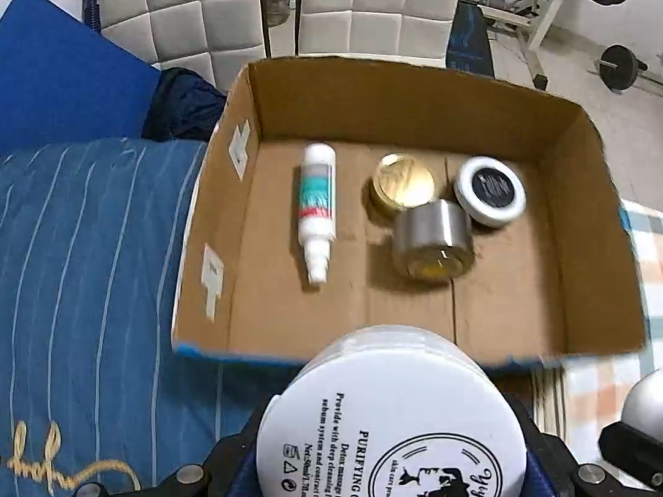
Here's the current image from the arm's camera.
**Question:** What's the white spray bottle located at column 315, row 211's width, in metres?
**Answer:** 0.033 metres

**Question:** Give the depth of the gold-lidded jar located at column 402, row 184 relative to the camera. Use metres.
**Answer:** 0.344 metres

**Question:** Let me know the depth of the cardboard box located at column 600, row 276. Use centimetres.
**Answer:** 30.5 centimetres

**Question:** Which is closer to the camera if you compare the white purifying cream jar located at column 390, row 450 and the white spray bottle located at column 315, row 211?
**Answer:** the white purifying cream jar

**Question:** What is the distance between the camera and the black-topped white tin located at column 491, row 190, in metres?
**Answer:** 0.350 metres

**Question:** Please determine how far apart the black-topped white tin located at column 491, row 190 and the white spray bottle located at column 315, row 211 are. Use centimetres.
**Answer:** 17.2 centimetres

